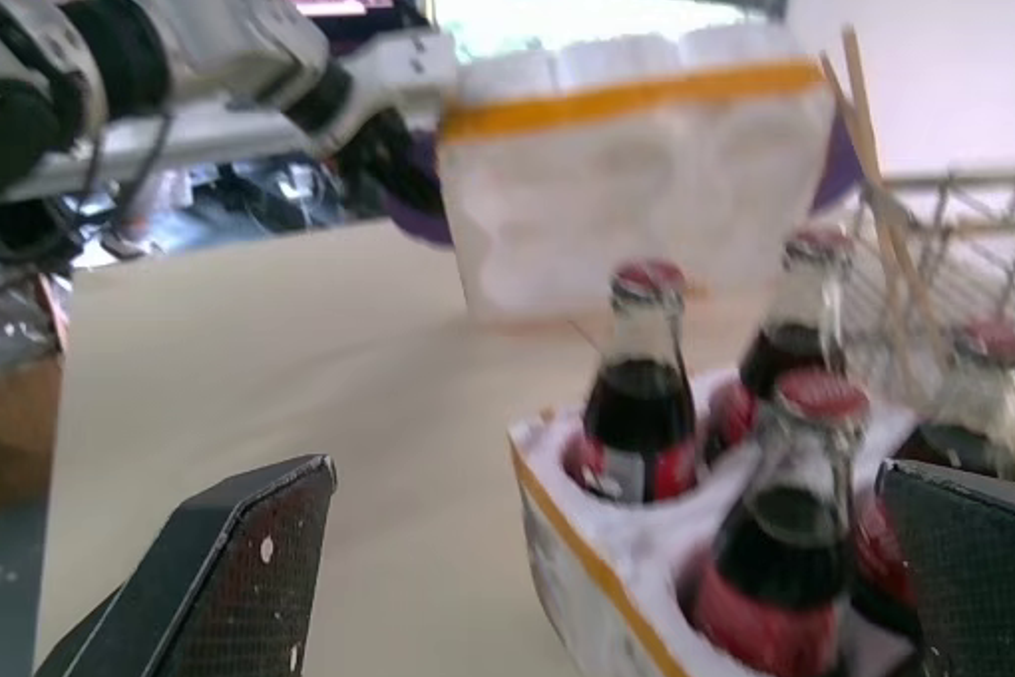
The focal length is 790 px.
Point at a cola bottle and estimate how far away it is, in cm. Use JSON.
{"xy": [771, 592], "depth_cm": 25.0}
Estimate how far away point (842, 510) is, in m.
0.242
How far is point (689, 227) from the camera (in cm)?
52.8
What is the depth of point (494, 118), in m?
0.482
